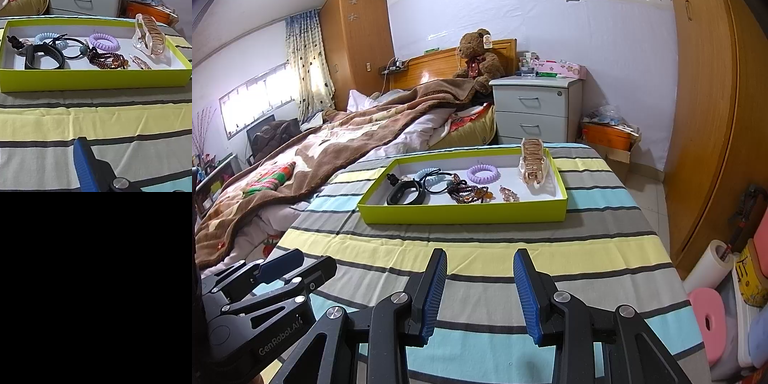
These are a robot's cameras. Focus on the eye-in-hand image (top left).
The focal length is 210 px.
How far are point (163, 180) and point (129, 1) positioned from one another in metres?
1.279

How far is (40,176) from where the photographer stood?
0.558 ft

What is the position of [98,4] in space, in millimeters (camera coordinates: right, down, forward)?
(36, -478, 1034)

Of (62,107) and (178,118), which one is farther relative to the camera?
(178,118)

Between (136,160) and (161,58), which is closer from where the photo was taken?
(136,160)

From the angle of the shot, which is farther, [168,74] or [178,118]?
[168,74]

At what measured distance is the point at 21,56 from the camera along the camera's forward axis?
0.968 feet

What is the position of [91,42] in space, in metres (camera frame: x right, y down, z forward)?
(-0.006, -0.090, 0.348)

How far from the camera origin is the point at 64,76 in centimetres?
23.8

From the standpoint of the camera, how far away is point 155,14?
1.222m

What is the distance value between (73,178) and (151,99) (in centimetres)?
15.3

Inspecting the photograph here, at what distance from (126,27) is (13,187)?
0.338 metres

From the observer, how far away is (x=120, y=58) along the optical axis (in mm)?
310

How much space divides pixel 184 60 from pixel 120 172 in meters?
0.214

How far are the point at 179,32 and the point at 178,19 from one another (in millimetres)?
280

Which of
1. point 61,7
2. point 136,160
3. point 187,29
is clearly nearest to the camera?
point 136,160

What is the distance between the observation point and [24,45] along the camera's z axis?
28.9 cm

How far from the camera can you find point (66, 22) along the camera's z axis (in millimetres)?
350

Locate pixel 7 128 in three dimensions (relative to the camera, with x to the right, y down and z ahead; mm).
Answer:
(-89, 34, 198)

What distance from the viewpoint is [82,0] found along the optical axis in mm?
1035

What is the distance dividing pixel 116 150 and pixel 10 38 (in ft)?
0.716

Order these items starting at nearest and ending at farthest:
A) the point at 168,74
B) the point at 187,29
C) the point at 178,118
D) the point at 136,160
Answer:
the point at 136,160 < the point at 178,118 < the point at 168,74 < the point at 187,29

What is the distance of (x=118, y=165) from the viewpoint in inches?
7.70
